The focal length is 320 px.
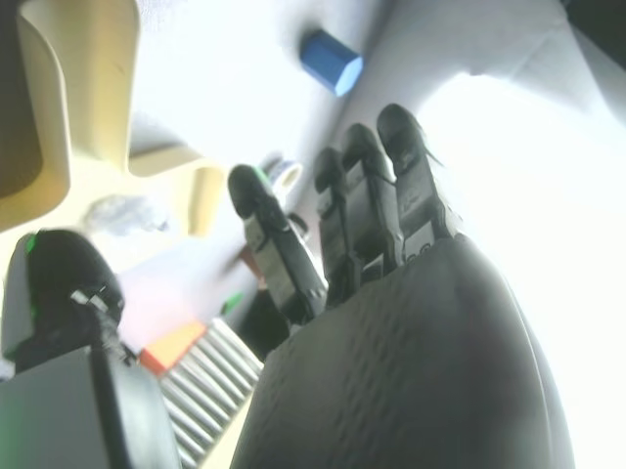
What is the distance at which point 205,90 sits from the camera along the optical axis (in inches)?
7.45

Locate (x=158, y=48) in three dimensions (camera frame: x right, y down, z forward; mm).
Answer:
(-81, -93, 146)

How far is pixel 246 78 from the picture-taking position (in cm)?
21.3

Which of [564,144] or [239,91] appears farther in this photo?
[564,144]

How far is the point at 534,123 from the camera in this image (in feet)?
0.997

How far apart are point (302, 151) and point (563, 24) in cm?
26.2

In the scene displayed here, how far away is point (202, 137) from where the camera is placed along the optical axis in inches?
8.54

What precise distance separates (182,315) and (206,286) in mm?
49

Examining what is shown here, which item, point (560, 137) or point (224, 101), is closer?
point (224, 101)

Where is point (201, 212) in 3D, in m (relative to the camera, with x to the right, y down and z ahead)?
(-0.108, -0.030, 0.261)

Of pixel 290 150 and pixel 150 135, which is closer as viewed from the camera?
pixel 150 135

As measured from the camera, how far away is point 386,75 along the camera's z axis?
0.357 m

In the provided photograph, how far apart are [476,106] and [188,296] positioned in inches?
15.40

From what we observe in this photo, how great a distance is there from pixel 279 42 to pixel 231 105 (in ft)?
0.171

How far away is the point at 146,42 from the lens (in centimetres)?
13.9

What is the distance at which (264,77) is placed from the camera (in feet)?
0.744

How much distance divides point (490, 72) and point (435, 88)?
0.178ft

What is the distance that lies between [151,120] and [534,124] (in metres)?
0.321

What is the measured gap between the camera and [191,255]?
0.328 metres

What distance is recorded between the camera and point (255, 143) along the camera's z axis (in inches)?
10.97

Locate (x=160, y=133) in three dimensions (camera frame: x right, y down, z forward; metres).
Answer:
(-0.099, -0.067, 0.184)
